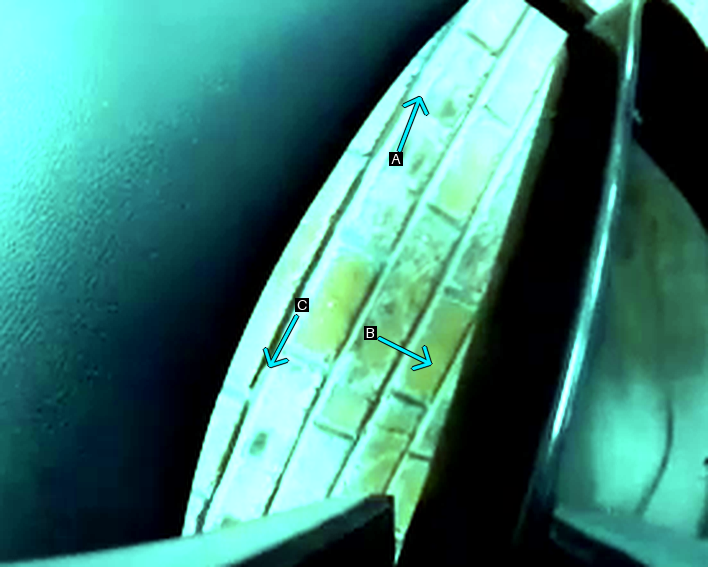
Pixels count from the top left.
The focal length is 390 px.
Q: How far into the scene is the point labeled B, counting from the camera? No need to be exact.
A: 40 cm
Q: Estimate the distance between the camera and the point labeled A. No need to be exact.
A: 36 cm
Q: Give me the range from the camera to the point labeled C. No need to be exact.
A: 37 cm
